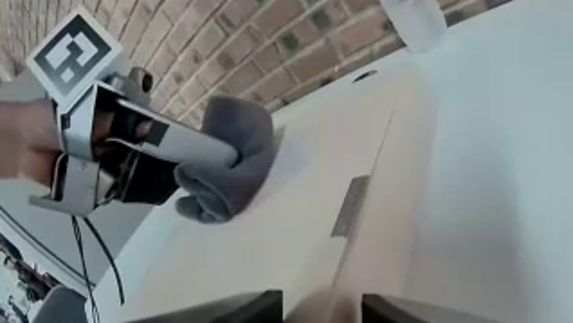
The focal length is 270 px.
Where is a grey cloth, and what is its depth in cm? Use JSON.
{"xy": [220, 193], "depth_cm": 21.7}
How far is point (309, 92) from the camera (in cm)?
60.2
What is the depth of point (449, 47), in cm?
33.8
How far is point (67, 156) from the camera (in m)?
0.17
